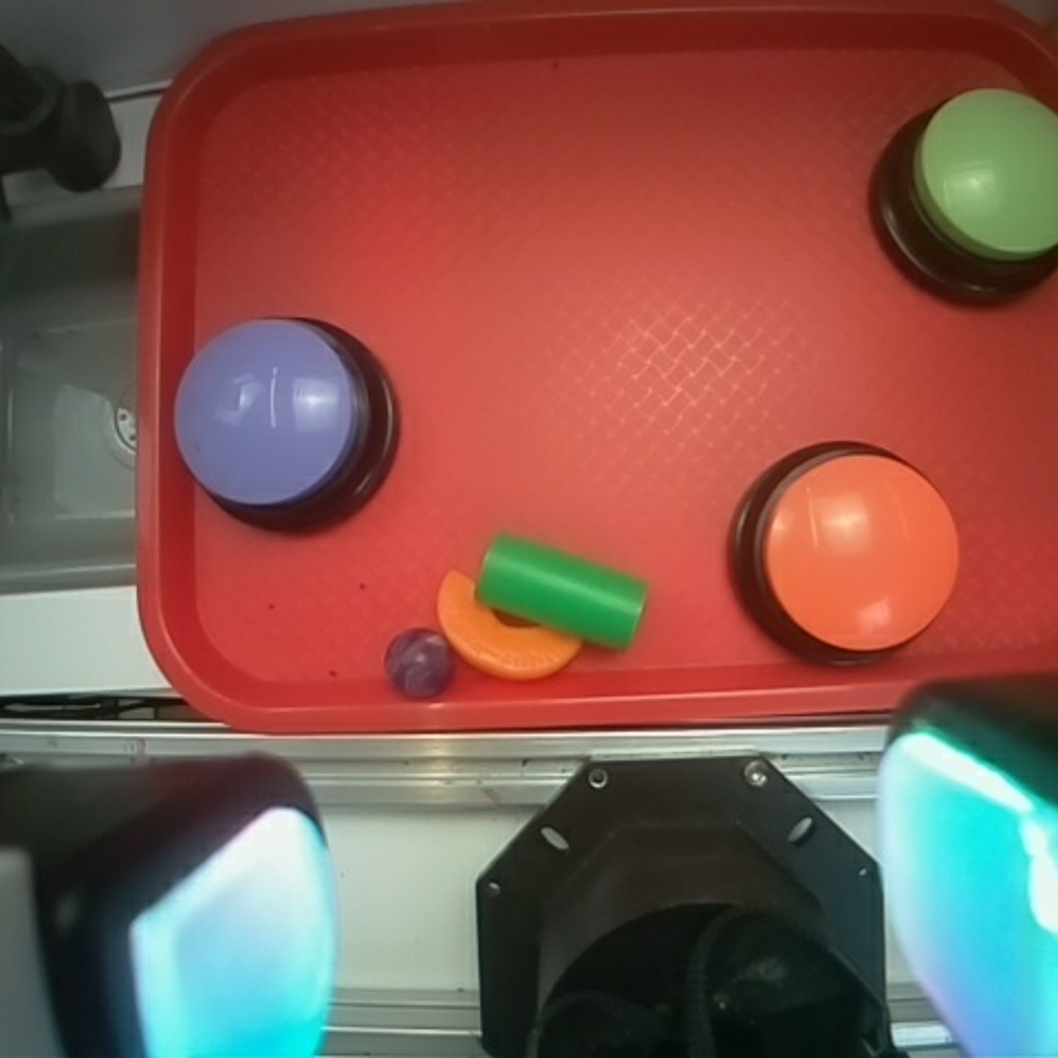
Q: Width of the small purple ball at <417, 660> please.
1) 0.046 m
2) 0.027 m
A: 2
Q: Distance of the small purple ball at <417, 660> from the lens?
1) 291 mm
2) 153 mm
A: 1
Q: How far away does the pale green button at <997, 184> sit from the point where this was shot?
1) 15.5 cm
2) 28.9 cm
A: 2
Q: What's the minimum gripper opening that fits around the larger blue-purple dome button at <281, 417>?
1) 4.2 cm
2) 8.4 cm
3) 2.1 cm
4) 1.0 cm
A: 2
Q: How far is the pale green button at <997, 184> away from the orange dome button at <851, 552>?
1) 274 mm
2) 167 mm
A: 2
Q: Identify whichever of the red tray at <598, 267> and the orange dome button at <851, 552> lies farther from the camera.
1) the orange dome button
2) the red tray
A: 2
